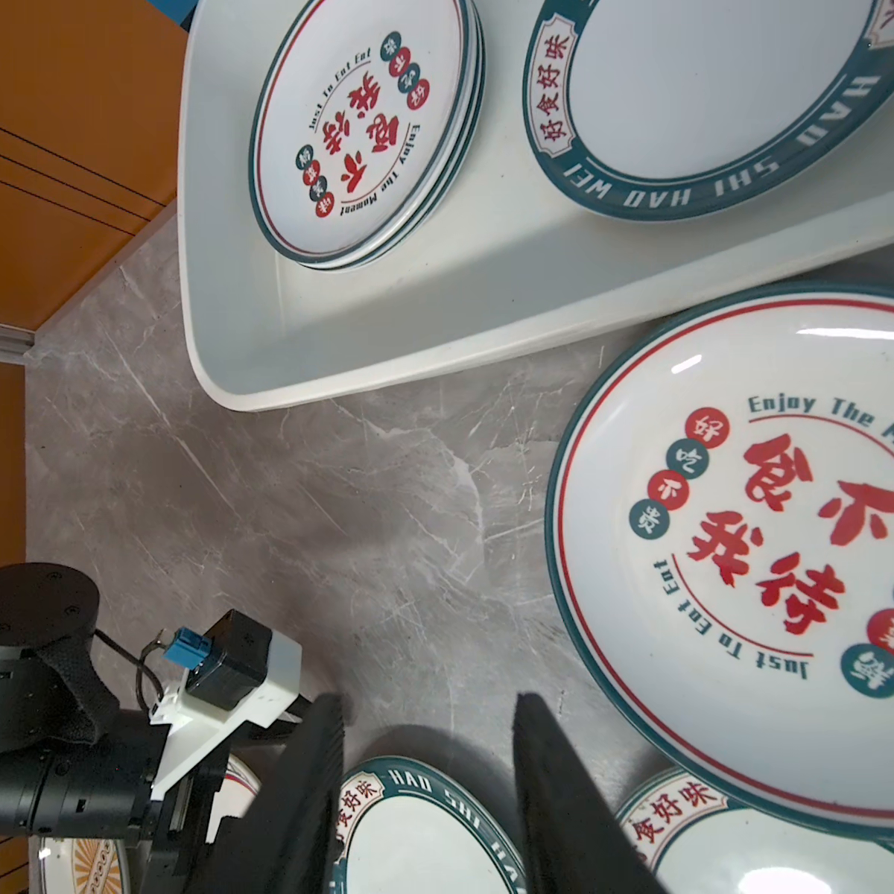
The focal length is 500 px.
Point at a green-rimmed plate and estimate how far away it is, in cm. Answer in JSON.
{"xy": [683, 100], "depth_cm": 25.3}
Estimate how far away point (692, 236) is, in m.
0.247
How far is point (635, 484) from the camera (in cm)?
25.3
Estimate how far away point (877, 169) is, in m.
0.209
